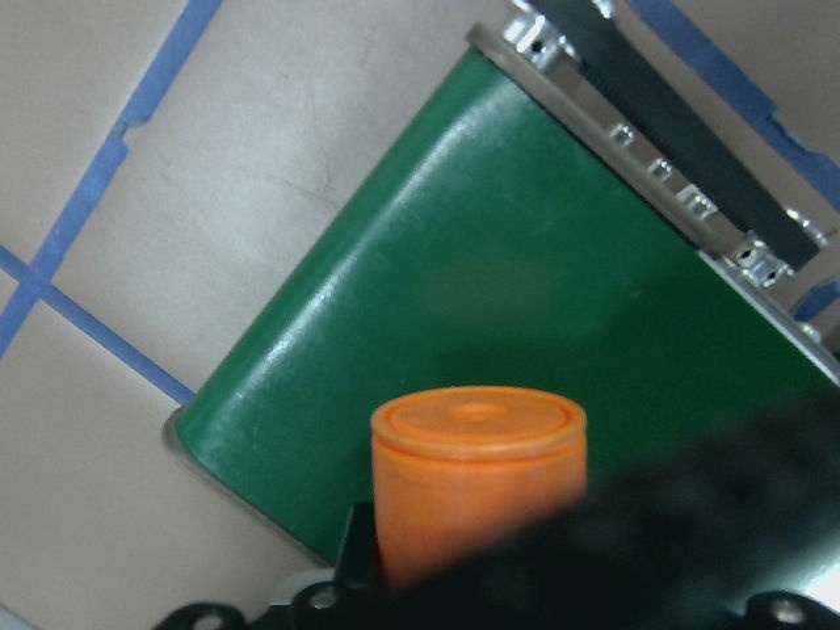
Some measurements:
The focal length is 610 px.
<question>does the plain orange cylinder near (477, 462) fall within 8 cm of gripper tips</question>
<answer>Yes</answer>
